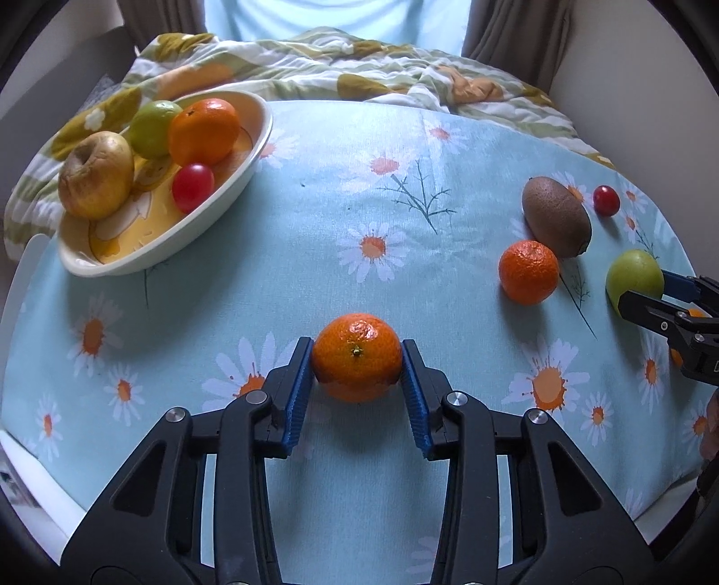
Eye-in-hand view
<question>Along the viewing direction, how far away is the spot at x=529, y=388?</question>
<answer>11.9 centimetres</answer>
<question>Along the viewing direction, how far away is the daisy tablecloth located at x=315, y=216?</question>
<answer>16.6 centimetres</answer>
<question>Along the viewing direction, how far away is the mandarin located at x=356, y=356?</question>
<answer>9.7 centimetres</answer>
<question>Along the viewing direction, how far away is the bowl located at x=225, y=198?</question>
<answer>13.4 centimetres</answer>
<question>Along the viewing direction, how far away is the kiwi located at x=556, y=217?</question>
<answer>14.2 centimetres</answer>
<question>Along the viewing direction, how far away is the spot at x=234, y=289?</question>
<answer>14.1 centimetres</answer>
